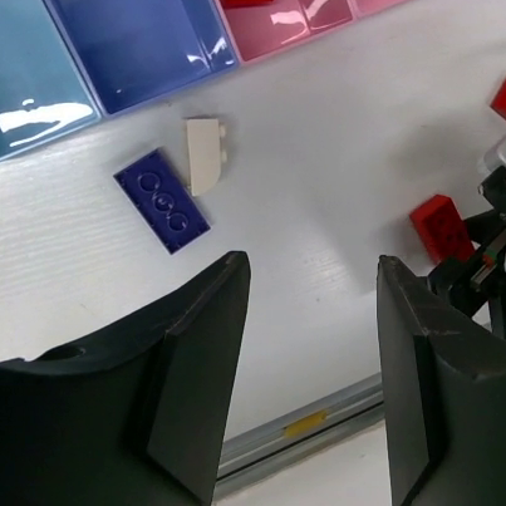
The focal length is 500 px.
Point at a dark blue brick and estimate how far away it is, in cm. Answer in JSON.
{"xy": [160, 197], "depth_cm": 32.0}
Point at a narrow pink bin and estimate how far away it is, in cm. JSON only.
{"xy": [310, 4], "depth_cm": 32.1}
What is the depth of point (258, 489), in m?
0.396
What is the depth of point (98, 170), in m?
0.311
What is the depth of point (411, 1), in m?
0.369
